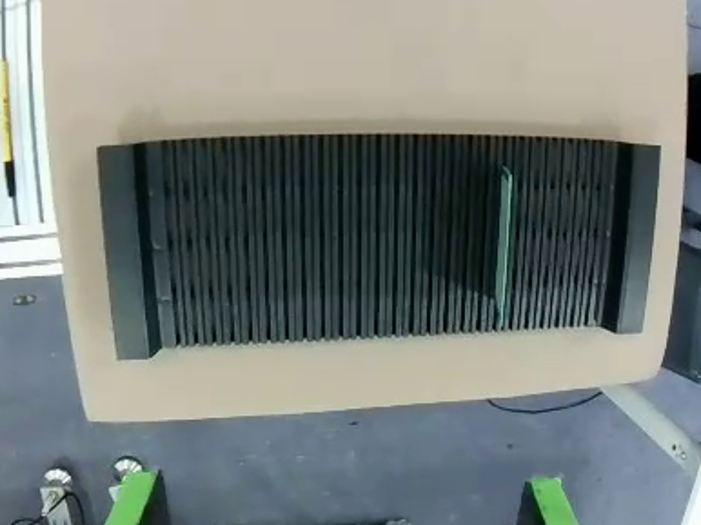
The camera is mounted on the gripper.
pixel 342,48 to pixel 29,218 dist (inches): 15.3
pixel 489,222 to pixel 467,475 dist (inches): 51.5
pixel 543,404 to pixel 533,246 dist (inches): 48.7
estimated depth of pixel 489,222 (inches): 22.1
